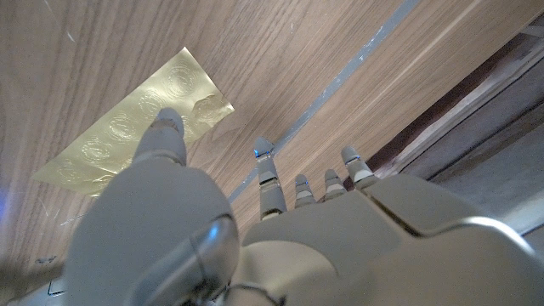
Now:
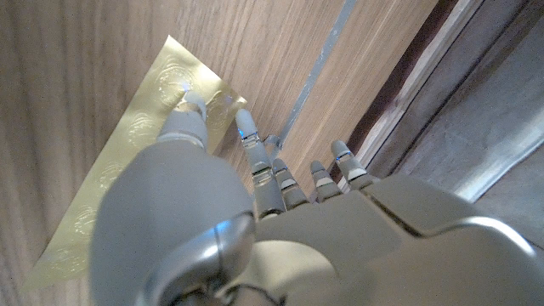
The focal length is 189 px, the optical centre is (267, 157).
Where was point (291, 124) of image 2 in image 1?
[288, 139]
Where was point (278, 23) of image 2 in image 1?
[290, 58]
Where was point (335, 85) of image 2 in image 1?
[334, 123]
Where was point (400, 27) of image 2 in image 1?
[407, 98]
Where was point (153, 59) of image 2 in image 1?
[197, 51]
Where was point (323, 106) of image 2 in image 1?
[320, 137]
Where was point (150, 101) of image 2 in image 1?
[186, 76]
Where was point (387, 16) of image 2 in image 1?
[392, 85]
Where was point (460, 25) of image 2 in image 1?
[463, 115]
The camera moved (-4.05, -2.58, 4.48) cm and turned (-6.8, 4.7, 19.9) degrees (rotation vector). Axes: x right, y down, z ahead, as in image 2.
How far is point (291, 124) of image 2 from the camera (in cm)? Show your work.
In image 1: (288, 139)
Lens distortion: small
With the camera's turn undone = (288, 139) rotated by (6.8, -4.7, -19.9) degrees = (262, 113)
Parallax in x = 262 − 291 = -29 px
Pixels from centre = 262 − 267 = -5 px
Depth = (focal length × move right − pixels from centre × move ahead) / parallax = (189 × (-4.05) − (-5) × 4.48) / (-29) = (-765.45 − (-22.4)) / (-29) = -743.05 / (-29) = 25.6 cm
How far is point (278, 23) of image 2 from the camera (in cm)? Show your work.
In image 1: (290, 58)
Lens distortion: small, but non-square pixels can throw off triangulation
Depth ≈ 15.3 cm
